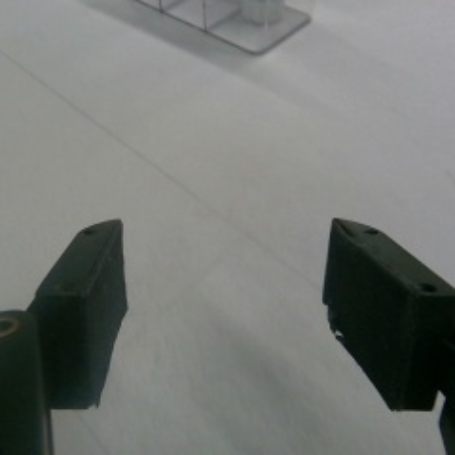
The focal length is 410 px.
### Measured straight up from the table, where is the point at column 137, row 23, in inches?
around 0.0 inches

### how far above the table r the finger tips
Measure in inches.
around 2.0 inches

